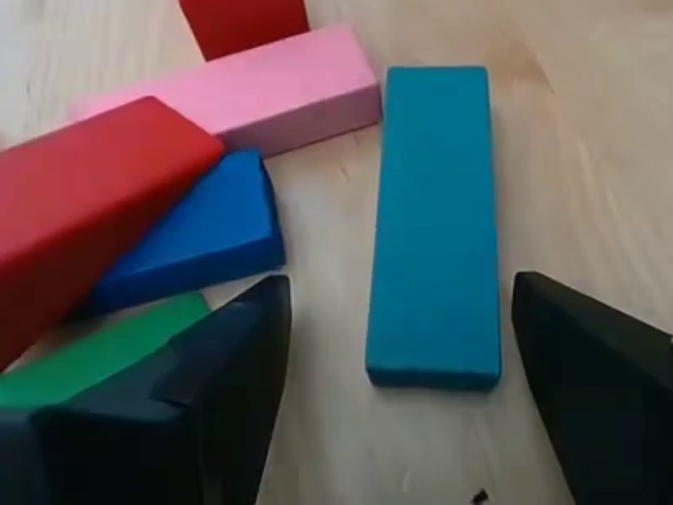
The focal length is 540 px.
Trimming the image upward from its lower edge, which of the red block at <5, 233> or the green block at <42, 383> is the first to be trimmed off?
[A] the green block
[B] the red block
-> A
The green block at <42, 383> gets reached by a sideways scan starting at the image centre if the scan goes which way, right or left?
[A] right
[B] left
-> B
